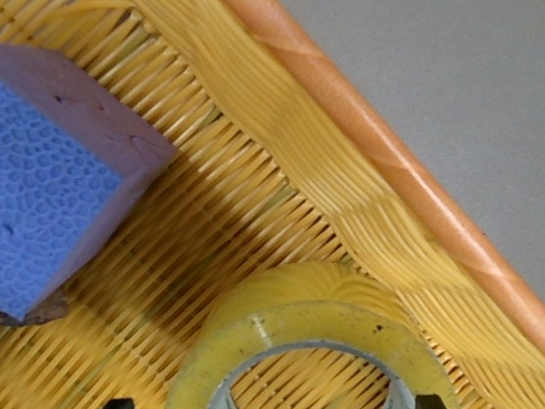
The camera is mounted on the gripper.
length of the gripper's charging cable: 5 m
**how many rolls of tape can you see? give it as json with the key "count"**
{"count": 1}

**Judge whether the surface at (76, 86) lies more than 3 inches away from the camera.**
yep

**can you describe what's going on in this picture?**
the camera is looking down into a yellow woven basket with an orange-brown rim. a blocky blue and purple object with a bumpy blue face sits on the left, and a roll of yellowish tape is at the bottom. outside the basket there's a plain grey surface.

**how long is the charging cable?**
the charging cable is 5 m long.

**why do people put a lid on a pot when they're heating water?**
the lid keeps heat and steam in, so the water boils faster.

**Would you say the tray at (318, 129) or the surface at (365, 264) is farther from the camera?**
the surface at (365, 264)

